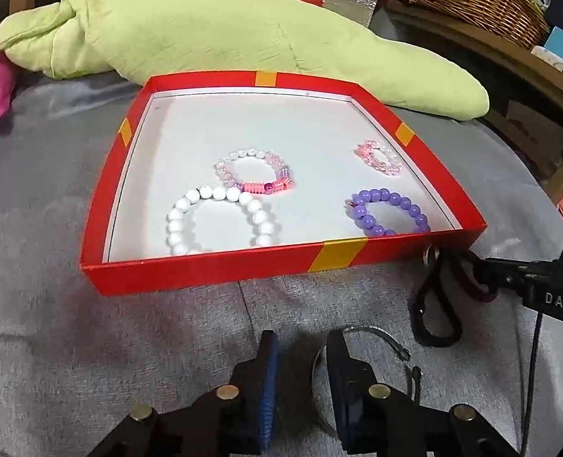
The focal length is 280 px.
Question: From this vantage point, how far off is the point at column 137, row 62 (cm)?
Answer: around 27.9cm

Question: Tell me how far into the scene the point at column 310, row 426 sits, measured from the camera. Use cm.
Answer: around 10.3cm

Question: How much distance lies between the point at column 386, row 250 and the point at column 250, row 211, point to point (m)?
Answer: around 0.086m

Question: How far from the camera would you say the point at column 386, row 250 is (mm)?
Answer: around 158mm

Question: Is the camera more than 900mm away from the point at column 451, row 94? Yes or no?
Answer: no

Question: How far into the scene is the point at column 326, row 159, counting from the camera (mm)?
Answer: around 235mm

